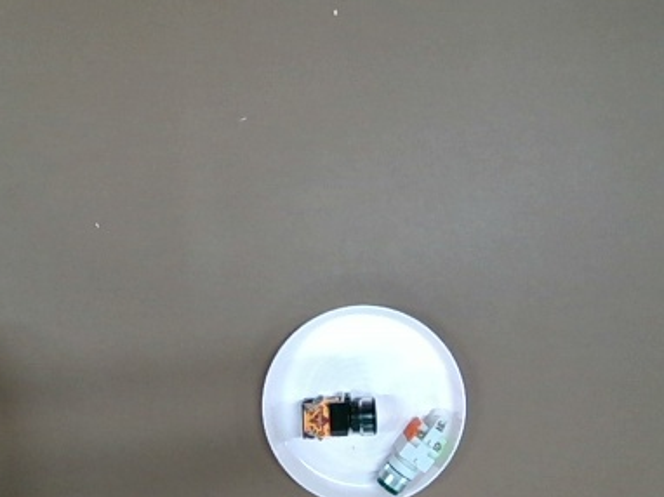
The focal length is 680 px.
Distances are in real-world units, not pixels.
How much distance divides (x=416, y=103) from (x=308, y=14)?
0.420ft

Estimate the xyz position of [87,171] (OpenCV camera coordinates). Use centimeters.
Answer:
(-22.8, -7.1, 62.8)

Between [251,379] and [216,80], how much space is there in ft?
0.915

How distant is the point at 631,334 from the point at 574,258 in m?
0.089

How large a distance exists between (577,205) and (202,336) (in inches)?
14.43

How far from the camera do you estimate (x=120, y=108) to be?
0.631m

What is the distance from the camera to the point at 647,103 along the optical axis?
2.079 feet

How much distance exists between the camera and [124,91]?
63.2 centimetres

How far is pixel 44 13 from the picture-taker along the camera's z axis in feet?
2.084

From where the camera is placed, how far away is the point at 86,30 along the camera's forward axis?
634mm

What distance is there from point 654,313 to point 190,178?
0.447 metres

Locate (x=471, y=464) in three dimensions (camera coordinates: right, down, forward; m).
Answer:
(0.130, 0.202, 0.616)

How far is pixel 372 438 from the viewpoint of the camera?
61.4cm

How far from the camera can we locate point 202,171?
0.629 meters

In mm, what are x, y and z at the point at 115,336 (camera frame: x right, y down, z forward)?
(-203, 83, 620)

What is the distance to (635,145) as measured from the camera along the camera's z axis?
632 mm

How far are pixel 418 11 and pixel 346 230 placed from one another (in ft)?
0.690

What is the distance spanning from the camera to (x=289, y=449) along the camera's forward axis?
0.608 metres
